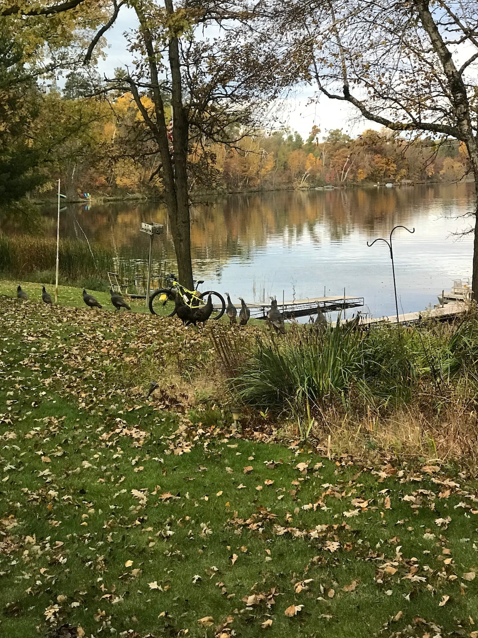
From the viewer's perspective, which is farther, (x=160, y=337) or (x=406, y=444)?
(x=160, y=337)

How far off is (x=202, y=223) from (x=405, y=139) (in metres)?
40.4

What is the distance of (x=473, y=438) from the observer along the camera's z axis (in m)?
6.63

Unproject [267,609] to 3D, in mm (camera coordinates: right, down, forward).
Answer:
(205, 2118, 4434)

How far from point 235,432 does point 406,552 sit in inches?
128

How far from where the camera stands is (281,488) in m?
6.33

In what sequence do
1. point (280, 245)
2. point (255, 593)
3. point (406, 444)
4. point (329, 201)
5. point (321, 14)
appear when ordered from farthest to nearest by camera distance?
point (329, 201) → point (280, 245) → point (321, 14) → point (406, 444) → point (255, 593)

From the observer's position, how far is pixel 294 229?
153ft

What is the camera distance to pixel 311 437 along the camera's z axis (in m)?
7.49

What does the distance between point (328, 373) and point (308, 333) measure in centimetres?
111

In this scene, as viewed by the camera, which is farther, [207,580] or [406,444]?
[406,444]

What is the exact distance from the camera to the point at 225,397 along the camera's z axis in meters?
8.65

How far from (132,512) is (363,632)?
2.67 metres

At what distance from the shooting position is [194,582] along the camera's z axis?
482 centimetres

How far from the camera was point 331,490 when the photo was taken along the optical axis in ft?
20.0

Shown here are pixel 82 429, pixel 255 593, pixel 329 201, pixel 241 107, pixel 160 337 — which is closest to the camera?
pixel 255 593

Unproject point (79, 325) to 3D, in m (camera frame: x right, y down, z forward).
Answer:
(-3.43, 0.15, 13.06)

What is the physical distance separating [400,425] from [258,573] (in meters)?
2.87

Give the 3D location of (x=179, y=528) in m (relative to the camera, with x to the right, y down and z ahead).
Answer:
(-0.56, 1.95, 5.68)

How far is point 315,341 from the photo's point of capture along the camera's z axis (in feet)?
28.1

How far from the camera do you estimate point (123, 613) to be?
4486mm

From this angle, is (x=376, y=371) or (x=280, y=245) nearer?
(x=376, y=371)

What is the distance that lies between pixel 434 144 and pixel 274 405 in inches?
255
